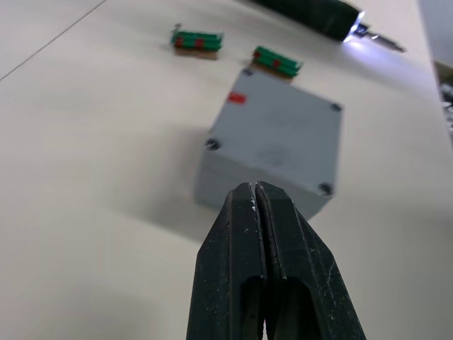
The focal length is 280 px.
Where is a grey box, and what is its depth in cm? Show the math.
Pixel: (274, 134)
Endpoints: (209, 132), (336, 164)
Size in the image = √((336 − 209)² + (164 − 132)²) = 131 px
Physical size ≈ 6.6 cm
Depth = focal length × physical size / size in the image = 280 × 6.6 / 131 = 14.1 cm
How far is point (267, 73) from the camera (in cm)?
25.0
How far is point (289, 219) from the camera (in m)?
0.07
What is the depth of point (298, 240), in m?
0.06
